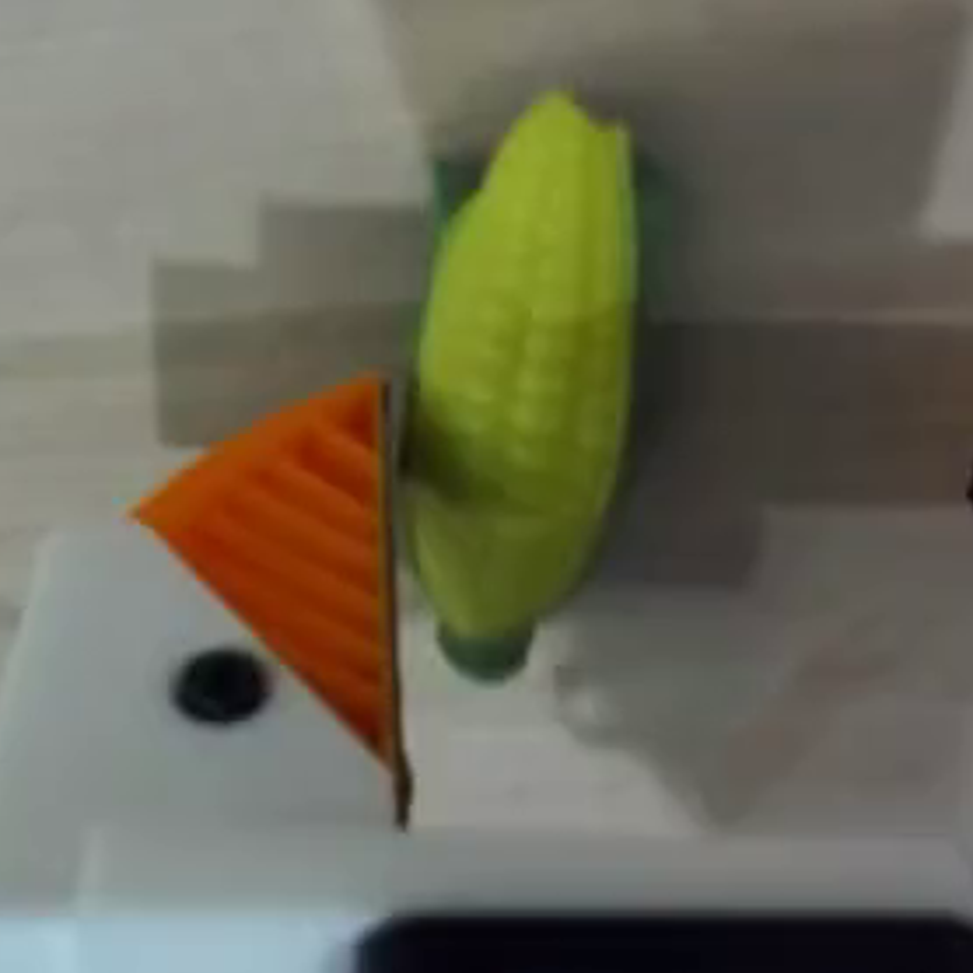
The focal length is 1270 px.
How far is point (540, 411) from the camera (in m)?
0.182
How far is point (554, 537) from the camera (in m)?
0.202
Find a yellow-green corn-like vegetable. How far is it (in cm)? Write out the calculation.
Location: (537, 271)
Edge pixels: (417, 375), (629, 394)
Size in pixels = sqrt((629 - 417)**2 + (394 - 375)**2) = 213 px
Physical size ~ 3.1 cm
Depth = focal length * physical size / size in pixels = 1270 * 3.1 / 213 = 18.5 cm
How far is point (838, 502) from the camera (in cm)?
22.2
